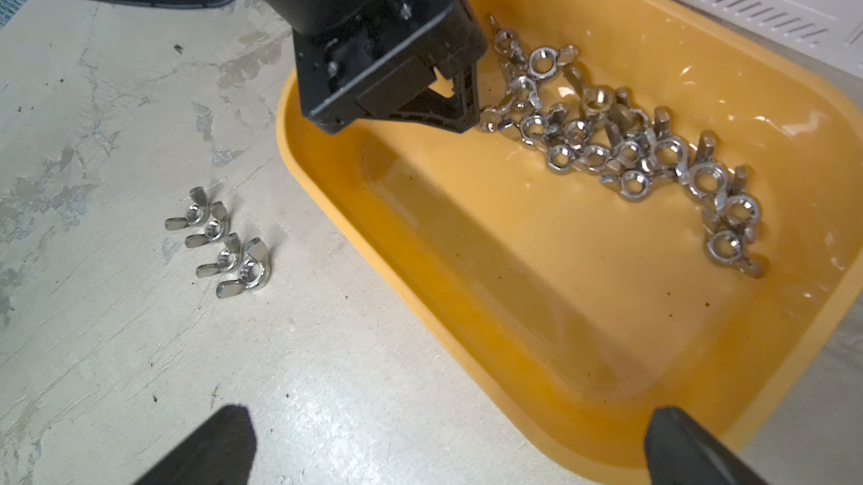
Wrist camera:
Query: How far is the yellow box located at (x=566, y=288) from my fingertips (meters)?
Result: approx. 0.142 meters
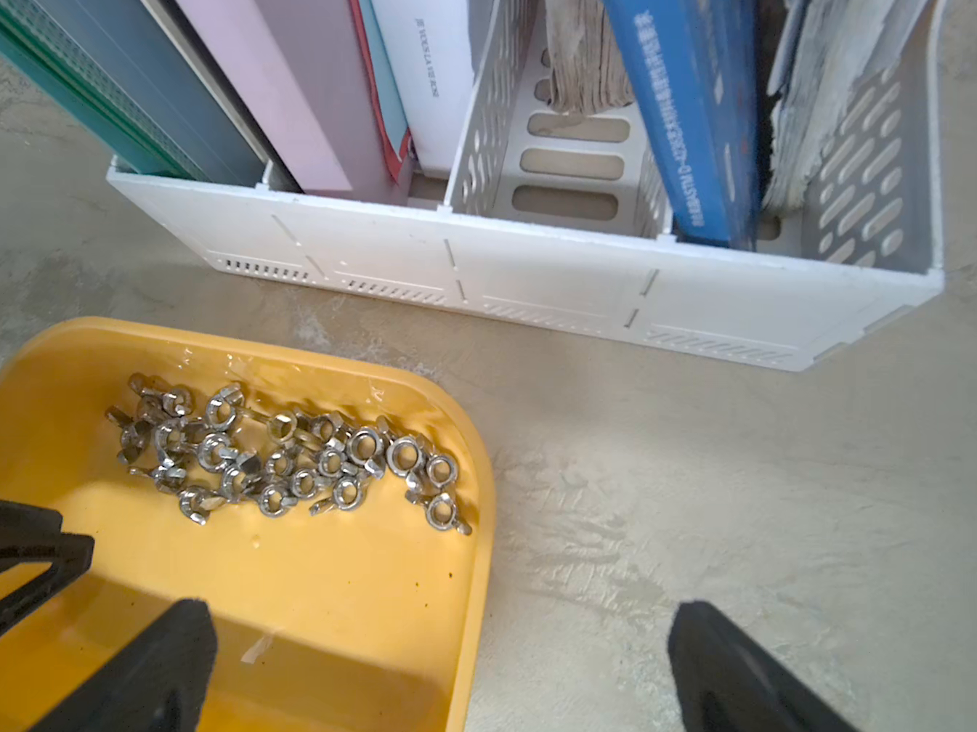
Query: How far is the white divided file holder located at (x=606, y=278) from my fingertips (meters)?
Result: approx. 0.146 meters
